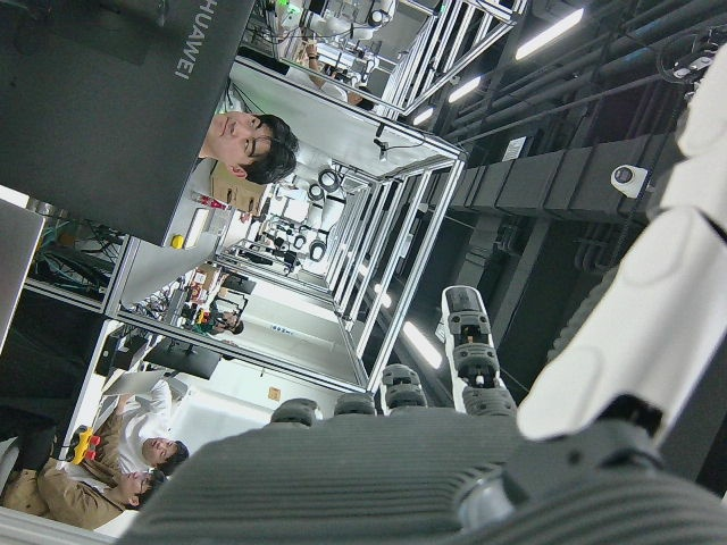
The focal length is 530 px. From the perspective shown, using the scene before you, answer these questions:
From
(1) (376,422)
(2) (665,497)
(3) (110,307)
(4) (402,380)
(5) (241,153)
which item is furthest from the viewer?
(3) (110,307)

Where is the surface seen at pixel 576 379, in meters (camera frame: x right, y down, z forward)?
(0.040, 0.020, 0.100)

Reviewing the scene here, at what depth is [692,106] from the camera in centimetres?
12.8

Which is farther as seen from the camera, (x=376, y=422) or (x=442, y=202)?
(x=442, y=202)

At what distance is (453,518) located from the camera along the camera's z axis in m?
0.10

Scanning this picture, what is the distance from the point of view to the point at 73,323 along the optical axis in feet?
7.67

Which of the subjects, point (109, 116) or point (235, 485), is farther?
point (109, 116)

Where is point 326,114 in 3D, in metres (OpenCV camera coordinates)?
(-0.183, -0.770, 2.501)

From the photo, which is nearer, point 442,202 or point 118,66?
point 118,66

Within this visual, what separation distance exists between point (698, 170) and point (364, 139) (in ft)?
9.03

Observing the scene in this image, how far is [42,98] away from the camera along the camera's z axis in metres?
0.67

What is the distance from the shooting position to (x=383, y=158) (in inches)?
94.34

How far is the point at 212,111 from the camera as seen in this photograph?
2.291ft

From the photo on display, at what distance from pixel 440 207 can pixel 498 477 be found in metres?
2.27

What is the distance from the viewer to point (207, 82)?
26.79 inches

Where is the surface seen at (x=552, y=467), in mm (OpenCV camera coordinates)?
(33, 34, 92)

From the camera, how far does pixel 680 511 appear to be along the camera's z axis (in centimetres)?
8.2

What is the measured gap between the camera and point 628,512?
0.266 feet

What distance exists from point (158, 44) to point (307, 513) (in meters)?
0.71

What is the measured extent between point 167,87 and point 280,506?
686 millimetres

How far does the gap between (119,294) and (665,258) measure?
226.0cm

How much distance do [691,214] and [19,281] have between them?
93.1 cm

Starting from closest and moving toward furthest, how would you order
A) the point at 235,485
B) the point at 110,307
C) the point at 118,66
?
the point at 235,485 → the point at 118,66 → the point at 110,307
